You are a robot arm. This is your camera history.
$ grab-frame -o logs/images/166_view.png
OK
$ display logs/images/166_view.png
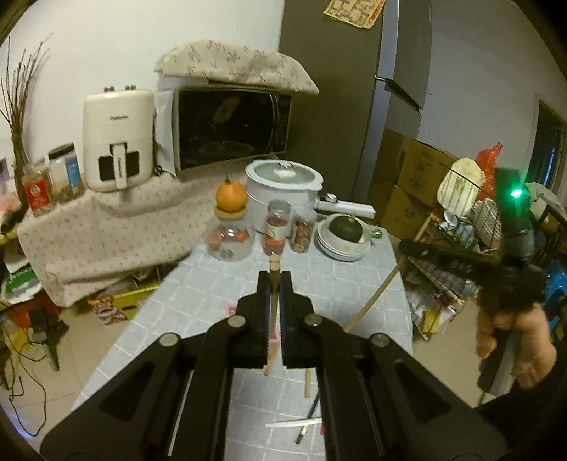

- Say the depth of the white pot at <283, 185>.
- That's 0.556 meters.
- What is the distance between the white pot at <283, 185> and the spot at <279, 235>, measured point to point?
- Estimated: 0.128 meters.
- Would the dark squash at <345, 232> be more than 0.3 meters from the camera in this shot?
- yes
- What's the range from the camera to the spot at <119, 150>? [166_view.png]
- I'd say 0.415 meters.
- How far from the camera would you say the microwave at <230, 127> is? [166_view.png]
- Around 0.613 meters.
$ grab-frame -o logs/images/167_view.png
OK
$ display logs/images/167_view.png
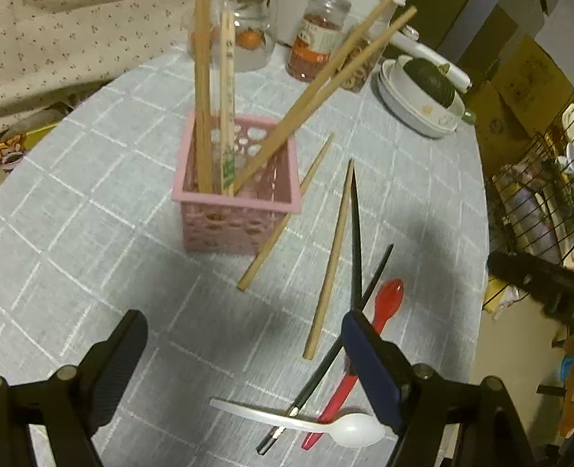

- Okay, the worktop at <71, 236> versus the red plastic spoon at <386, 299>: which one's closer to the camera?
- That would be the worktop.
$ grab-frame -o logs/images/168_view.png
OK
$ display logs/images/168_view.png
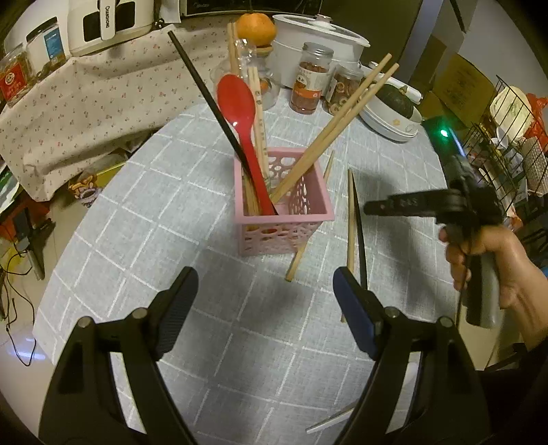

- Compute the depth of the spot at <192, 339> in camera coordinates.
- 0.181 meters.
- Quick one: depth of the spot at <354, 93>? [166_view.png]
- Somewhere near 0.704 meters.
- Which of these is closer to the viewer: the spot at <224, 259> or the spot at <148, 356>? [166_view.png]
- The spot at <148, 356> is nearer the lens.
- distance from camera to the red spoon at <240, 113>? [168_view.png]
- 0.140 meters.
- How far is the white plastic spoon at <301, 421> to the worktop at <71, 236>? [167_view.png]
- Around 0.259 meters, point to point.
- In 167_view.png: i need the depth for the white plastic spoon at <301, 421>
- 0.195 meters or so.
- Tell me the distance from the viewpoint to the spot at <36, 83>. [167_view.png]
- Roughly 0.311 meters from the viewpoint.
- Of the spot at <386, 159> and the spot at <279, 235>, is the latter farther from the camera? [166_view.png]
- no
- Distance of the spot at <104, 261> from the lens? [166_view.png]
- I'd say 0.505 meters.
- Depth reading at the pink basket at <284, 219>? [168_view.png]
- Its depth is about 0.152 meters.
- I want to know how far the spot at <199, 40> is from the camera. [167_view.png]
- It's roughly 0.141 meters from the lens.
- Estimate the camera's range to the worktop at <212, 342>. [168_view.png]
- 0.182 meters, roughly.
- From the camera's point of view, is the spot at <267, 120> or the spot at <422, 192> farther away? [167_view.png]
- The spot at <422, 192> is the farther one.
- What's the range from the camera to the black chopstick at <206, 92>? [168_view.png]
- About 0.131 meters.
